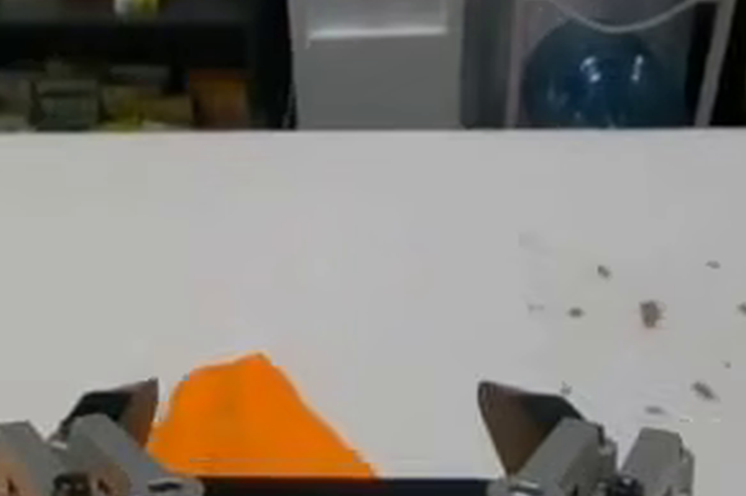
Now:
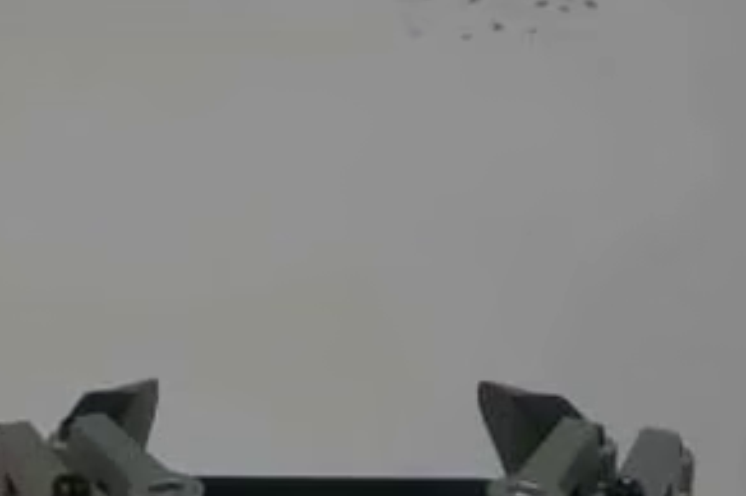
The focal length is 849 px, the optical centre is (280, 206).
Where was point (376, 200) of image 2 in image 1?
out of view
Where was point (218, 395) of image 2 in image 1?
out of view
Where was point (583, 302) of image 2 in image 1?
out of view
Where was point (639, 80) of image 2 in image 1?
out of view
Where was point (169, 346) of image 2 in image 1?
out of view
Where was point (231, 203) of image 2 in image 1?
out of view
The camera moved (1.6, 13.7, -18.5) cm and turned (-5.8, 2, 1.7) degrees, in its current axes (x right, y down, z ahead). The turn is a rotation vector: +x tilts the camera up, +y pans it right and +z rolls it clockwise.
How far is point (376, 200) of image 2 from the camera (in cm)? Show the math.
Same point in image 1: out of view, so can't triangulate
Depth by eye ≈ 39.0 cm
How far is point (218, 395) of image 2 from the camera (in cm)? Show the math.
Same point in image 1: out of view, so can't triangulate
Depth by eye ≈ 31.3 cm
